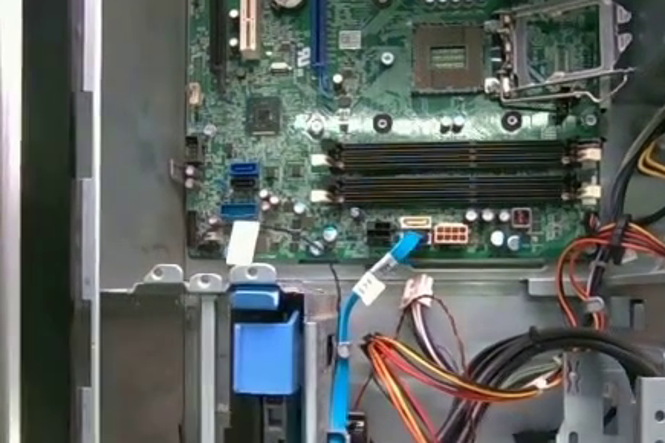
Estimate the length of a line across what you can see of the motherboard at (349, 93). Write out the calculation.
Physical span: about 24.1 cm
Edges: (187, 93), (604, 93)
Span in the image = 604 - 187 = 417 px
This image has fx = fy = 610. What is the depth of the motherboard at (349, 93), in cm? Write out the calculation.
Distance from the camera = focal length * physical span / span in the image = 610 * 24.1 / 417 = 35.3 cm
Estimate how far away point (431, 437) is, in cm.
29.7
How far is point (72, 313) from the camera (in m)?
0.22
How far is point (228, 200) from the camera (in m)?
0.37
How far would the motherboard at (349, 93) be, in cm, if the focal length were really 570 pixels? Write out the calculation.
Distance from the camera = focal length * physical span / span in the image = 570 * 24.1 / 417 = 32.9 cm
